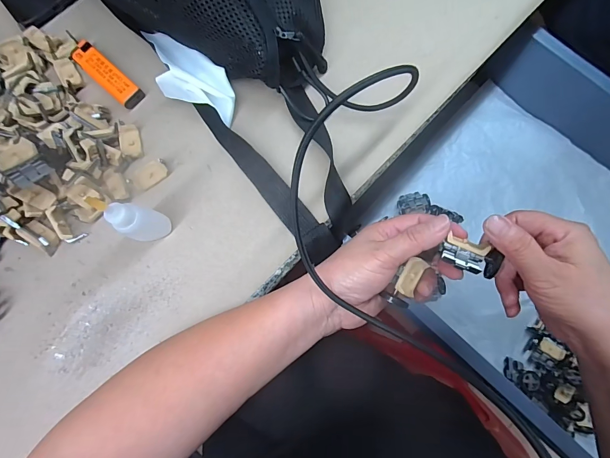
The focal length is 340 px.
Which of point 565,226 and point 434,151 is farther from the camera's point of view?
point 434,151

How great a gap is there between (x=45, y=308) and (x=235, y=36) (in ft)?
0.94

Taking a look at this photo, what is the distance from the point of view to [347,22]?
0.33 meters

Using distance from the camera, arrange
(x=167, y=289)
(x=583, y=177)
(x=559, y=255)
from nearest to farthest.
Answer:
(x=559, y=255) < (x=167, y=289) < (x=583, y=177)

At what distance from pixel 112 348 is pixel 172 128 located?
0.20 metres

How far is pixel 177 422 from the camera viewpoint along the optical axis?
0.765ft

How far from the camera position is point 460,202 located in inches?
22.16

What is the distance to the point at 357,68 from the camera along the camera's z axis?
0.33 metres

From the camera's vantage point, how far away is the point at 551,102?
1.768ft

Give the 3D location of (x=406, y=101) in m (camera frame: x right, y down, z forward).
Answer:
(0.094, -0.117, 0.316)

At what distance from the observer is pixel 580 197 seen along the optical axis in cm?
55.4

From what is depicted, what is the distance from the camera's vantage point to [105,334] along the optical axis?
30.0 cm

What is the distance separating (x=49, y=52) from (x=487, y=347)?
66.0 cm

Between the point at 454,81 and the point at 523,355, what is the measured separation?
17.26 inches

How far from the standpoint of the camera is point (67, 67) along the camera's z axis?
0.34 meters

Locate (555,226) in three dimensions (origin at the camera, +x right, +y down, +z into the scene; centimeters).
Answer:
(17.8, -0.2, 24.5)

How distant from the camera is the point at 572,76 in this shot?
0.49m

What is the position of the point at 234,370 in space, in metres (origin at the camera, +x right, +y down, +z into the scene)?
(-0.051, 0.103, 0.251)

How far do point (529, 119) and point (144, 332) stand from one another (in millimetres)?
648

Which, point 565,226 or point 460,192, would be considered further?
point 460,192

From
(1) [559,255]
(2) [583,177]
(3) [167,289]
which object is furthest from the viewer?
(2) [583,177]

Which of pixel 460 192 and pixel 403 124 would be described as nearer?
pixel 403 124

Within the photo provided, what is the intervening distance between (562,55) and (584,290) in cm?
41.8
